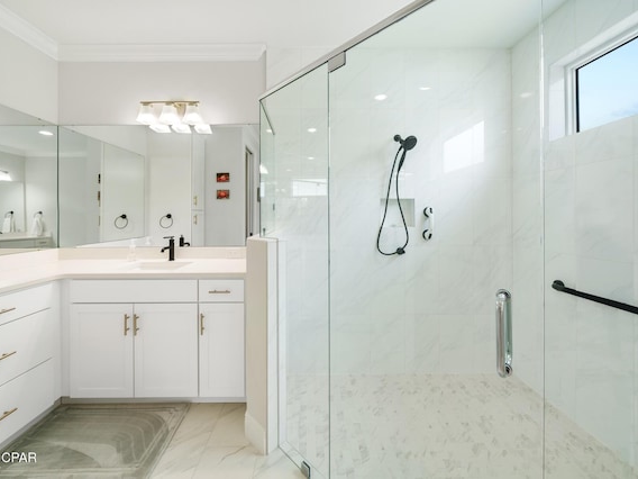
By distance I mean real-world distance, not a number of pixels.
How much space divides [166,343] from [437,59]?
6.93ft

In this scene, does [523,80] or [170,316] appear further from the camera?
[170,316]

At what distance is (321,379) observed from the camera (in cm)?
164

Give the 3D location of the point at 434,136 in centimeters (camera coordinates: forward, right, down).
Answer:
(129, 43, -39)

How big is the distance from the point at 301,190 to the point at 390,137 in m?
0.54

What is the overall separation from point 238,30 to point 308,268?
1.86 metres

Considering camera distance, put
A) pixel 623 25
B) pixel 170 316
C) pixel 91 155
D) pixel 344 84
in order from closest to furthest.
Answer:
pixel 623 25, pixel 344 84, pixel 170 316, pixel 91 155

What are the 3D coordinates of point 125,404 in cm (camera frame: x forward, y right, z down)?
(218, -124, 106)

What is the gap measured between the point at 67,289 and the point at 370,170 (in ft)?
6.57

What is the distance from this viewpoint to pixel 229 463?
5.52ft

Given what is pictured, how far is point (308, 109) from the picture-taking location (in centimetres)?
176

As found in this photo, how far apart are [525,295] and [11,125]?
306 cm

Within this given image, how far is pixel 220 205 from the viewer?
2670 millimetres

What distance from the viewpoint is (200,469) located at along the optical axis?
1.64 m

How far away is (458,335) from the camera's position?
1239mm

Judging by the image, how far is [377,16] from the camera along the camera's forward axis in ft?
7.47

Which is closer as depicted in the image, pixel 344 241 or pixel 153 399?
pixel 344 241

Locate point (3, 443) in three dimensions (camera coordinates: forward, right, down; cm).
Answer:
(172, -161, 104)

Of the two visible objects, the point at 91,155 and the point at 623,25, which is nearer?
the point at 623,25

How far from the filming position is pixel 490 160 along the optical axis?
1.15 metres

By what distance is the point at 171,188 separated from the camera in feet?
8.74

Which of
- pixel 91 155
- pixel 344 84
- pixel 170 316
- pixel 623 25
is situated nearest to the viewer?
pixel 623 25

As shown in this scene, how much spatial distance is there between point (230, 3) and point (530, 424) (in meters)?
2.62
